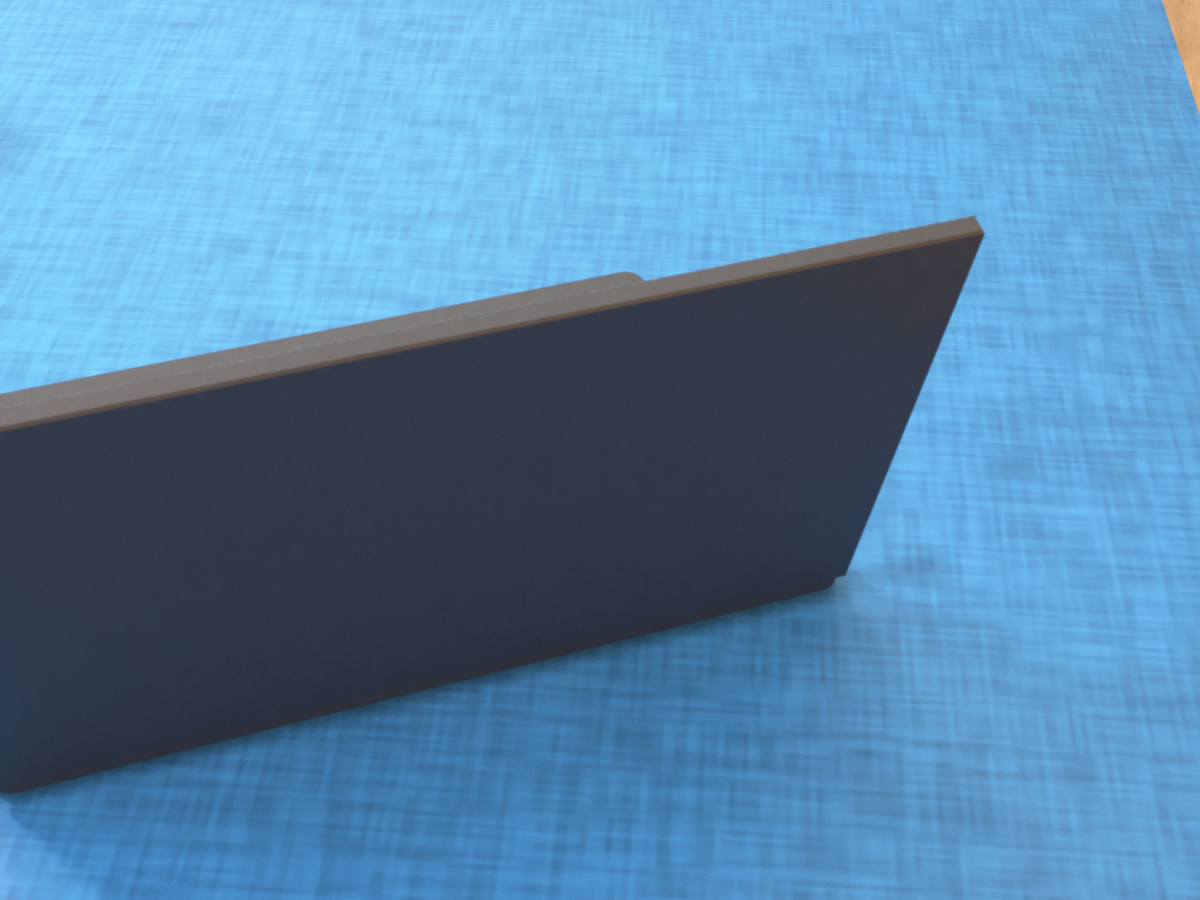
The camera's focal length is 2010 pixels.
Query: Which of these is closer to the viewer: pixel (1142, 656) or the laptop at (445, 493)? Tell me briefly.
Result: That would be the laptop at (445, 493).
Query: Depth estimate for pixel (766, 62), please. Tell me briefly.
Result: 1171 mm.
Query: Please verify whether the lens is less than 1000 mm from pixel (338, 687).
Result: yes
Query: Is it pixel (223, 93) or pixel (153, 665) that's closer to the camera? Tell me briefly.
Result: It's pixel (153, 665).
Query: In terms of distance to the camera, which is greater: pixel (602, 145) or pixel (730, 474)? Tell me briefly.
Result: Looks like pixel (602, 145).
